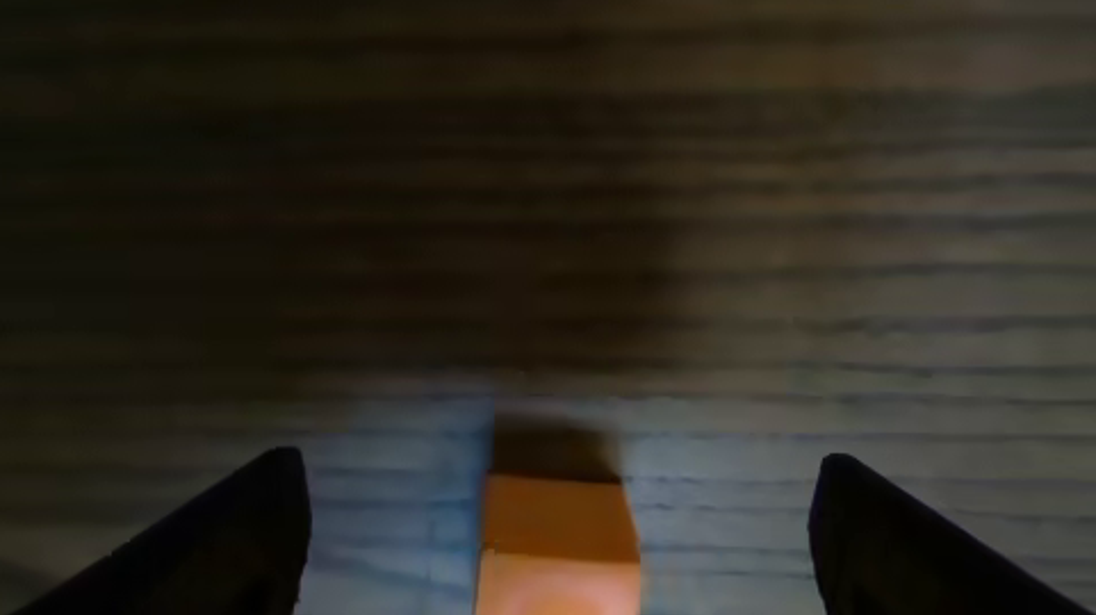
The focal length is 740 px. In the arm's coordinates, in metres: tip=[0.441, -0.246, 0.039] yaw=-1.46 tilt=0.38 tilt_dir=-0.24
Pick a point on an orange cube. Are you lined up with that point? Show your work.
Orange cube: pixel (561, 554)
Going straight down, the gripper lands at: (535, 381)
Offset right in the picture ≈ 0.003 m
Offset up in the picture ≈ -0.021 m
Picture right, in the arm's axes = (cos(yaw), sin(yaw)) = (cos(-1.46), sin(-1.46)) = (0.111, -0.994)
Picture up, in the arm's axes = (-sin(yaw), cos(yaw)) = (0.994, 0.111)
Move = offset right * picture right + offset up * picture up = 0.003 * (0.111, -0.994) + (-0.021) * (0.994, 0.111) = (-0.021, -0.005) m
New position = tip + move = (0.441, -0.246) + (-0.021, -0.005) = (0.420, -0.251) m
Distance to move = sqrt((-0.021)^2 + (-0.005)^2) = 0.022 m
Lined up (within 0.02 m)? 0.022 >= 0.02, so no
